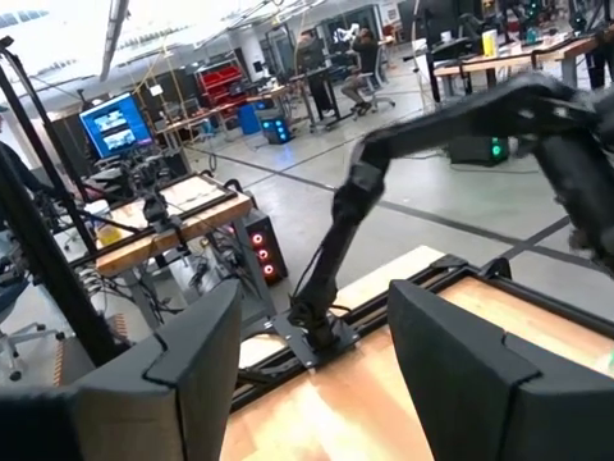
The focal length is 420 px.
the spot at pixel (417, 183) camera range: 13.0 feet
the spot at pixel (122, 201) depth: 8.8 feet
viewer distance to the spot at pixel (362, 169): 2.0 feet
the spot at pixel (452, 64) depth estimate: 12.5 feet
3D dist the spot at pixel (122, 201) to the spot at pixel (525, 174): 10.1 feet
